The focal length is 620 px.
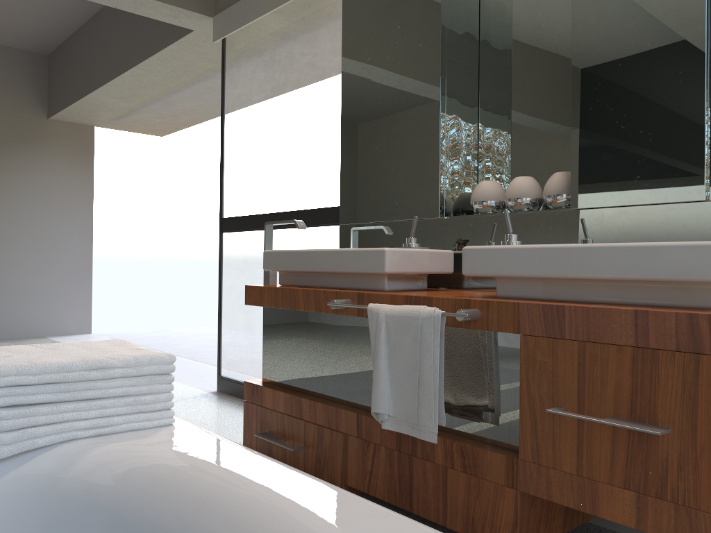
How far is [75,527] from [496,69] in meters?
2.18

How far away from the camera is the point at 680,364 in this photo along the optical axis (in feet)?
4.20

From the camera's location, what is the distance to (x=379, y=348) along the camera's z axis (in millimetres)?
1810

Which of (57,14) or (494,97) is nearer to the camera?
(494,97)

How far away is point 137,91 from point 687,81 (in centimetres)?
483

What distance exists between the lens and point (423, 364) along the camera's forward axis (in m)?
1.69

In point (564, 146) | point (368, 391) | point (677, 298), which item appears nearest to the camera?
point (677, 298)

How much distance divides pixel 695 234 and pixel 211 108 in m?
5.12

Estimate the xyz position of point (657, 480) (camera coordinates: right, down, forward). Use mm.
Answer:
(642, 469, 1311)

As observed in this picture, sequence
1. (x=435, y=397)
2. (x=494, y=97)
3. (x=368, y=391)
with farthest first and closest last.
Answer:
(x=494, y=97), (x=368, y=391), (x=435, y=397)

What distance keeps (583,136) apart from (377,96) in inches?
39.2

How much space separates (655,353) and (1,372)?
1241mm

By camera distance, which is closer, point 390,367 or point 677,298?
point 677,298

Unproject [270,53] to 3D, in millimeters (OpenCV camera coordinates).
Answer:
(-1246, -3027, 9018)

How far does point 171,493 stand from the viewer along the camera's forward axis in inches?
32.9

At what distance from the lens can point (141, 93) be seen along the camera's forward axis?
551 centimetres

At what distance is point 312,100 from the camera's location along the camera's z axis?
5616 millimetres

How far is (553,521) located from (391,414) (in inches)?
20.4

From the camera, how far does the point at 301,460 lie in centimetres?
226

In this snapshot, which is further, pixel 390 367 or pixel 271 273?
pixel 271 273

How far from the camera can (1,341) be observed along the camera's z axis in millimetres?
6128

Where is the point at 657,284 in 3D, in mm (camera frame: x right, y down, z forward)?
(697, 55, 1422)

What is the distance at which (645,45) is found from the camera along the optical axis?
1786mm
